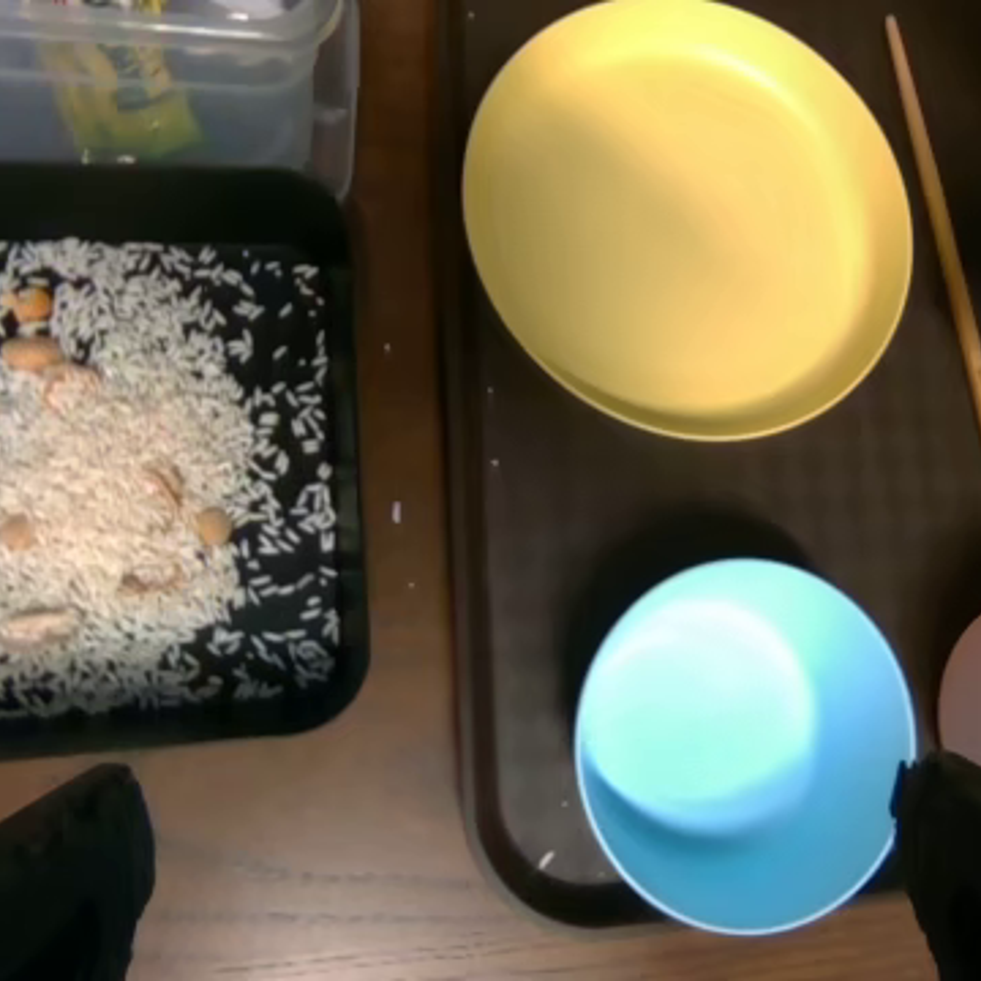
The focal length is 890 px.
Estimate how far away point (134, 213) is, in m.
0.304
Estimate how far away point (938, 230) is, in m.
0.384
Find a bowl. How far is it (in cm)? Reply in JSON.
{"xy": [742, 712], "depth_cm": 32.7}
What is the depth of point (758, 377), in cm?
35.5
